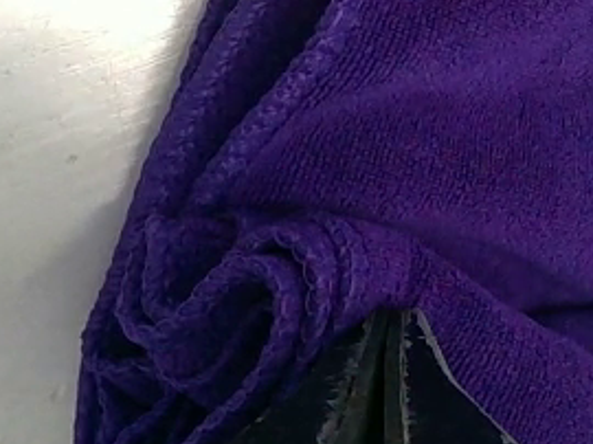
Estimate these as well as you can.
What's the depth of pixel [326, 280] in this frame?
~12.5 centimeters
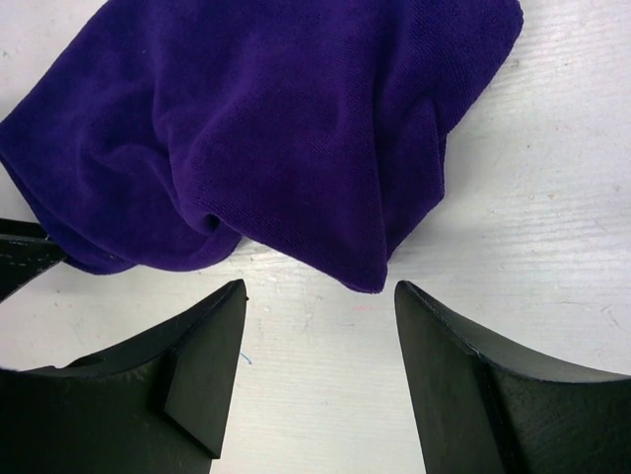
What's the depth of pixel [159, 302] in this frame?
~30.0 centimeters
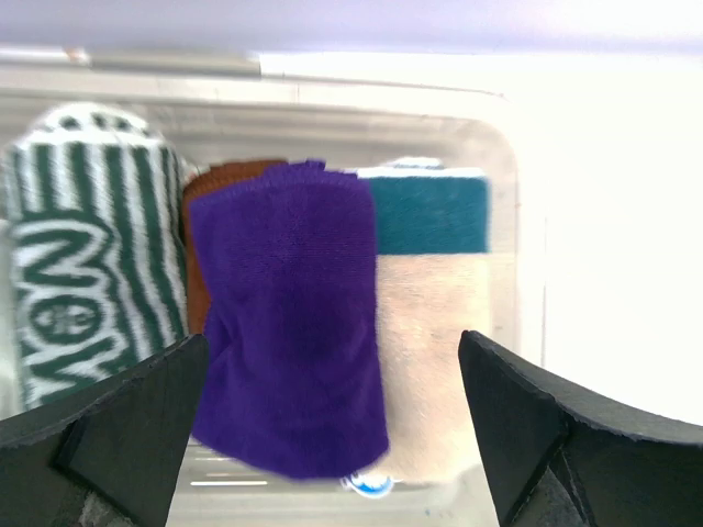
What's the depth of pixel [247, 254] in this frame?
~20.4 centimeters
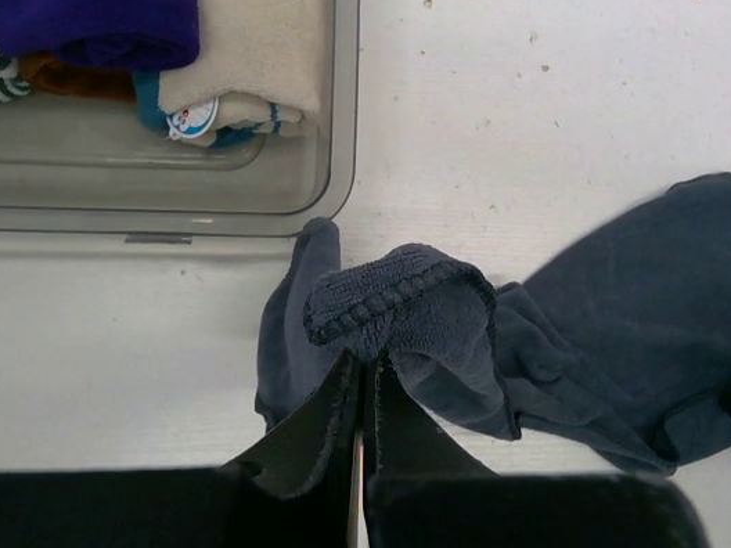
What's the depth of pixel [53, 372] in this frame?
~38.0 centimeters
